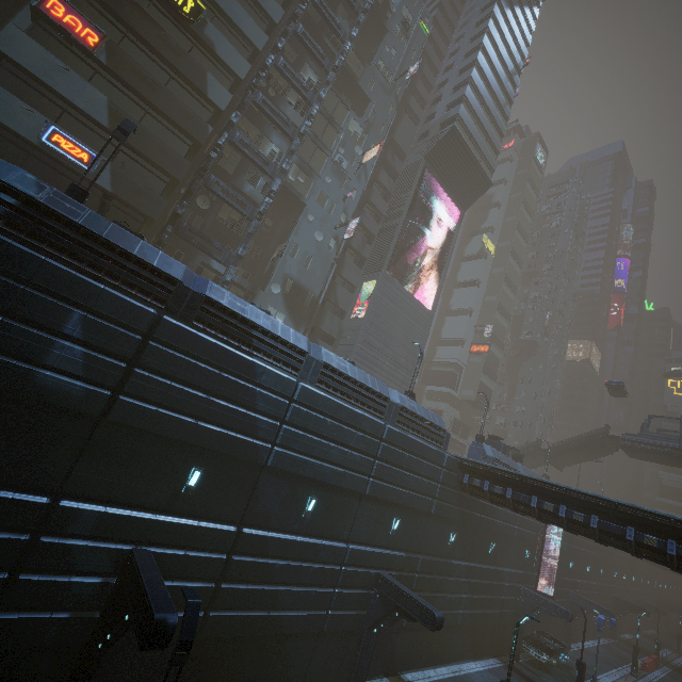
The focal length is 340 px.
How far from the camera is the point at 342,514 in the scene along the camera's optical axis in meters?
16.3

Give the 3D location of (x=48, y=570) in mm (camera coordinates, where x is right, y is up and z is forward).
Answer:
(-8136, -6387, 9484)

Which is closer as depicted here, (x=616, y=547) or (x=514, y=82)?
(x=616, y=547)

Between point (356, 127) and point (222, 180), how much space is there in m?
16.4

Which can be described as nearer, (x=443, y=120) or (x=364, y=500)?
(x=364, y=500)

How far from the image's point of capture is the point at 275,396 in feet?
45.6

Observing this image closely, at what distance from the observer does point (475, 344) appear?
5909 cm

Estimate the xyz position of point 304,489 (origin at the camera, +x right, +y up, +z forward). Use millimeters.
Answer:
(-1611, -6515, 14945)

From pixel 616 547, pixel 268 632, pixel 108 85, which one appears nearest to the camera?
pixel 268 632

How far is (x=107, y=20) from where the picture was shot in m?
18.7

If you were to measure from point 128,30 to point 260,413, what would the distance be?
904 inches

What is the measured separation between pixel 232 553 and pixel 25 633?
578cm

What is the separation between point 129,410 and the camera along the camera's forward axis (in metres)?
10.7

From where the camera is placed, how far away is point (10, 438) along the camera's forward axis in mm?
9117

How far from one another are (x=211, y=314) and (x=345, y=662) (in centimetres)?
1751

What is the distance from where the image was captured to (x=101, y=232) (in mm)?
10750

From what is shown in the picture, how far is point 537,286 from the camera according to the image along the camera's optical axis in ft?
236

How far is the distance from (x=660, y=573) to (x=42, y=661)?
313ft

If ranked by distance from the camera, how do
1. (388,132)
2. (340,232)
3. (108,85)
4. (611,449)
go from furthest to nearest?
(611,449)
(388,132)
(340,232)
(108,85)

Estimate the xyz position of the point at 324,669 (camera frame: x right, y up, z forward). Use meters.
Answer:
(-0.75, -15.00, 15.55)

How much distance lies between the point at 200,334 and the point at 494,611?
2896 cm

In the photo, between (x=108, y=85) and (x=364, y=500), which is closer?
(x=364, y=500)

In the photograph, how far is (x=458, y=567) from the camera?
22078 mm
